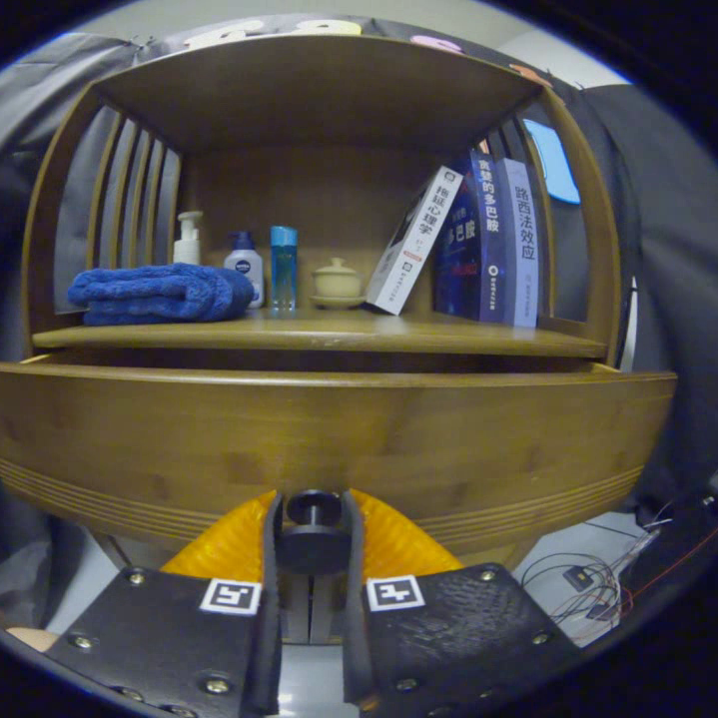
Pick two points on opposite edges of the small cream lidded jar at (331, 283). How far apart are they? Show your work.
True span: about 7.0 cm
Opposite edges: (312, 283), (362, 283)
Apparent span = 362 - 312 = 50 px
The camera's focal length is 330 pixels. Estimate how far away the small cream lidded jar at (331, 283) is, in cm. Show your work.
Depth = focal length * true span / apparent span = 330 * 7.0 / 50 = 46.2 cm
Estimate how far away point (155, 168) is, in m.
0.370
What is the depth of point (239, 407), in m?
0.147
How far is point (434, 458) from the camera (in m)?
0.150
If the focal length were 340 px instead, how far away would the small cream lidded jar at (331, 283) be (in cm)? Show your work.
Depth = focal length * true span / apparent span = 340 * 7.0 / 50 = 47.6 cm
